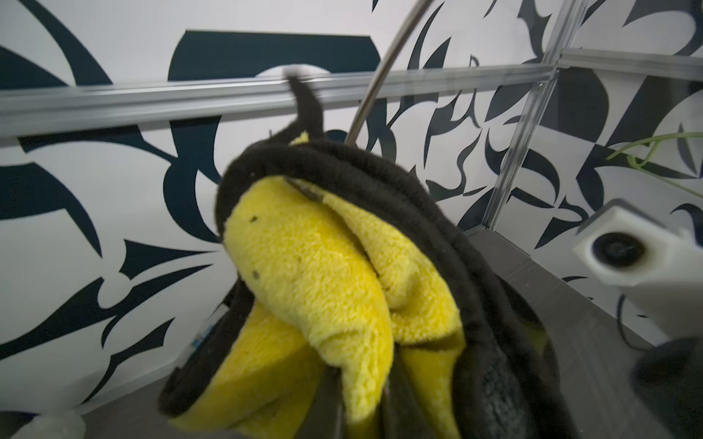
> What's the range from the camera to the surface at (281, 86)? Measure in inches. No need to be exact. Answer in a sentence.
From the viewpoint of this photo, the surface at (281, 86) is 12 in away.
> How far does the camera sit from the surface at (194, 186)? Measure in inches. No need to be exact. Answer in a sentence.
The range from the camera to the surface at (194, 186) is 13 in.
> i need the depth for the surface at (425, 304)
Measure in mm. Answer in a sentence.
In camera coordinates, the surface at (425, 304) has a depth of 76 mm.
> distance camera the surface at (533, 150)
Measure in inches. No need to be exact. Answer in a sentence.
The surface at (533, 150) lies at roughly 26 in from the camera.
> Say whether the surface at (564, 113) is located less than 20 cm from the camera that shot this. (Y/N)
N
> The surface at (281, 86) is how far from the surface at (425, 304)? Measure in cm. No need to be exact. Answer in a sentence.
distance from the surface at (425, 304) to the surface at (281, 86) is roughly 32 cm
